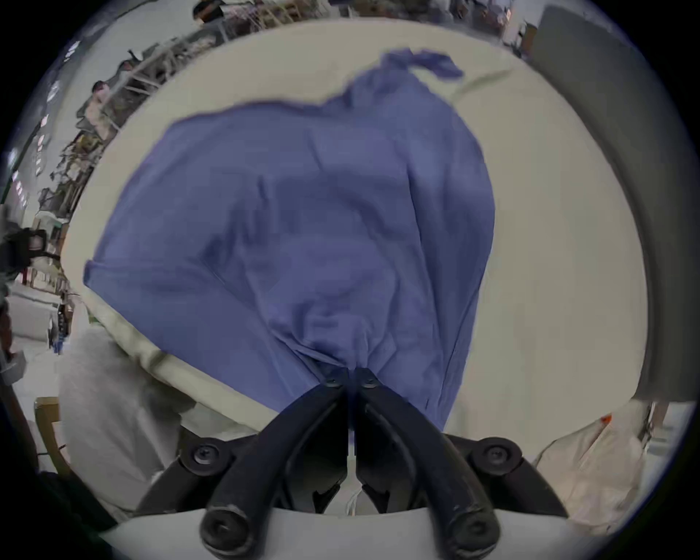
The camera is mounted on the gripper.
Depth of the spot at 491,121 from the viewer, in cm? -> 18.1 cm
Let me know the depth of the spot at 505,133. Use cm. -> 17.9 cm
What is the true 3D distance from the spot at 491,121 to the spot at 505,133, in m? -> 0.024 m
